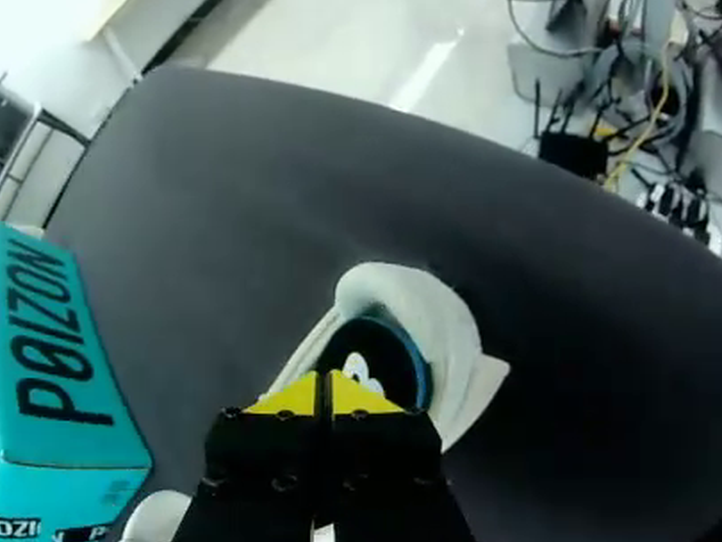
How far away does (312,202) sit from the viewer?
309 millimetres

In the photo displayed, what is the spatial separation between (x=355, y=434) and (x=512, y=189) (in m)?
0.212

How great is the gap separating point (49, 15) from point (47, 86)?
537 millimetres

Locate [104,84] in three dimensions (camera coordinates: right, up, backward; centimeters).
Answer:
(-189.0, 134.6, -205.2)

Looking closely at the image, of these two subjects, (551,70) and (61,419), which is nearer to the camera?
(61,419)

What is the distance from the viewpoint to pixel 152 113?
51.0cm

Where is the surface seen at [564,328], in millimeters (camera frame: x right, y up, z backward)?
(124, -38, -204)

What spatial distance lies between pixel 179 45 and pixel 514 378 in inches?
129.13

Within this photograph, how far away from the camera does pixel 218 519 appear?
0.060 metres

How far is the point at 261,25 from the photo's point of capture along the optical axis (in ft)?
6.401

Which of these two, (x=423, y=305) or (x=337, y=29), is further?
(x=337, y=29)

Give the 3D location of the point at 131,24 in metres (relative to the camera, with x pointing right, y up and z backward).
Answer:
(-1.714, 1.834, -1.982)

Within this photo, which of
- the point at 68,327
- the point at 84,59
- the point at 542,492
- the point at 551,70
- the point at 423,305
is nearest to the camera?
the point at 423,305

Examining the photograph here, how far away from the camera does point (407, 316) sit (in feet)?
0.466

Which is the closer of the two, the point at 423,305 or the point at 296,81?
the point at 423,305

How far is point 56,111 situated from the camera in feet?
6.109

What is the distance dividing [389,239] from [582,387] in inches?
6.57

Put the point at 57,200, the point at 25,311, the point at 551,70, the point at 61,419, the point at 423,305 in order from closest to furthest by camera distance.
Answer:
the point at 423,305
the point at 61,419
the point at 25,311
the point at 551,70
the point at 57,200

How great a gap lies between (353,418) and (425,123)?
10.13 inches

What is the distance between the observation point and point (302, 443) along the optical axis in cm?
8.3

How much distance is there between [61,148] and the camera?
206.4 centimetres

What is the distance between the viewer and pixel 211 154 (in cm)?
39.2

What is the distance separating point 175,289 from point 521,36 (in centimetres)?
94.1
